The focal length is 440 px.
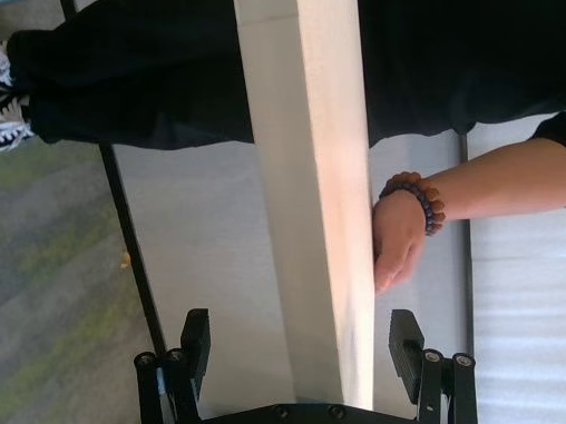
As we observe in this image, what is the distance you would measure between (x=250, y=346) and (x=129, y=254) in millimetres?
441

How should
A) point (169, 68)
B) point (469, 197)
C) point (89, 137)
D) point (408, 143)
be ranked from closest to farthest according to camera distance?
point (469, 197) < point (169, 68) < point (89, 137) < point (408, 143)

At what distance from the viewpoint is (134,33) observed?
25.94 inches

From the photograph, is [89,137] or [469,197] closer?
[469,197]

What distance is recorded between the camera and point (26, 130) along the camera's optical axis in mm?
840

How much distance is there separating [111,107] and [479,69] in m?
0.568

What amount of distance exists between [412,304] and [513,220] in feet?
1.105

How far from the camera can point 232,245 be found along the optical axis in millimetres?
1194

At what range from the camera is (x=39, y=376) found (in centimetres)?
92.1

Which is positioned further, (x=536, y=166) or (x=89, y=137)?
(x=89, y=137)

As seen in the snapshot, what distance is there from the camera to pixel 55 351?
96.3 centimetres

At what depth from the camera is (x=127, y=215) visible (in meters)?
1.210

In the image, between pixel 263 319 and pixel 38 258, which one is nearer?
pixel 38 258

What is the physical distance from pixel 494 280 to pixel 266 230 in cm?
60.7

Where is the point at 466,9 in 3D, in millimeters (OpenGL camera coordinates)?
(214, 237, -511)

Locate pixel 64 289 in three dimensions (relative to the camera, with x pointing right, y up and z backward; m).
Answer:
(-0.506, -0.180, -1.000)

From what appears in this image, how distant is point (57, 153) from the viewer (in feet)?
3.261

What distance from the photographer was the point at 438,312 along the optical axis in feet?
3.963

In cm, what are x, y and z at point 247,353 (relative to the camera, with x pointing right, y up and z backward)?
(-10.5, -41.9, -130.3)

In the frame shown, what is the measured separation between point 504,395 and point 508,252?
1.442ft

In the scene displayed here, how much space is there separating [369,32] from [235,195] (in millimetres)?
661

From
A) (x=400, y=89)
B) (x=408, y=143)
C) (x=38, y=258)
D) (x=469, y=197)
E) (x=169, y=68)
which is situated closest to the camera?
(x=469, y=197)

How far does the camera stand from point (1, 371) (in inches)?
32.78
